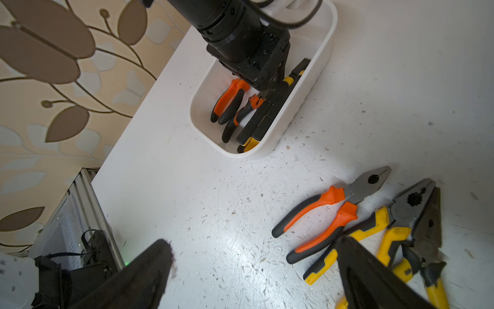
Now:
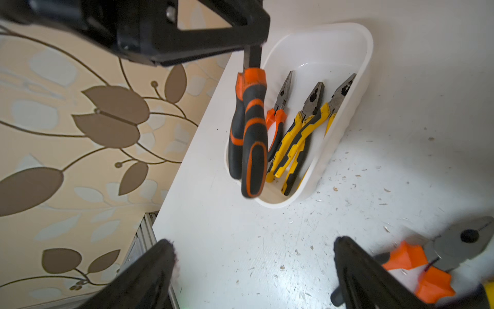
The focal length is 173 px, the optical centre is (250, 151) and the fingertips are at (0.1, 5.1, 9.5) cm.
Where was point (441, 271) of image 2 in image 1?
[352, 204]
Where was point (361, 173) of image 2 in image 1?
[310, 135]
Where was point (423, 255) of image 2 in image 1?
[343, 194]
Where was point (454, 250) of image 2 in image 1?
[362, 189]
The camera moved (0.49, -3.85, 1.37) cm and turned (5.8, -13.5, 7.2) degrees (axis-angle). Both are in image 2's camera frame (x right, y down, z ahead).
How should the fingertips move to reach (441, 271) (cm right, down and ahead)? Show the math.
In image 1: (352, 204)
Lens distortion: small
Without the rotation = (352, 204) rotated by (-5.8, 13.5, -7.2) degrees = (432, 218)
Disparity in y = 218 - 271 = -53 px
Pixels from centre = 218 - 151 = 67 px
Depth = (focal length * move down - pixels from centre * move ahead) / disparity = (173 * (-3.85) - 67 * 1.37) / (-53) = (-666.05 - 91.79) / (-53) = -757.84 / (-53) = 14.3 cm
Right of the camera ~ 15.8 cm
Down from the camera ~ 9.3 cm
From the fingertips = (right, down, depth) - fingertips = (15.8, 9.3, 14.3) - (0.1, 5.1, 9.5) = (15.7, 4.2, 4.8) cm
Between the fingers? no
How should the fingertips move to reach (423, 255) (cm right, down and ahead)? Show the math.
In image 1: (343, 194)
Lens distortion: small
Without the rotation = (343, 194) rotated by (-5.8, 13.5, -7.2) degrees = (416, 206)
Disparity in y = 206 - 255 = -49 px
Pixels from centre = 206 - 151 = 55 px
Depth = (focal length * move down - pixels from centre * move ahead) / disparity = (173 * (-3.85) - 55 * 1.37) / (-49) = (-666.05 - 75.35) / (-49) = -741.4 / (-49) = 15.1 cm
Right of the camera ~ 15.1 cm
Down from the camera ~ 8.5 cm
From the fingertips = (right, down, depth) - fingertips = (15.1, 8.5, 15.1) - (0.1, 5.1, 9.5) = (15.0, 3.4, 5.6) cm
Between the fingers? no
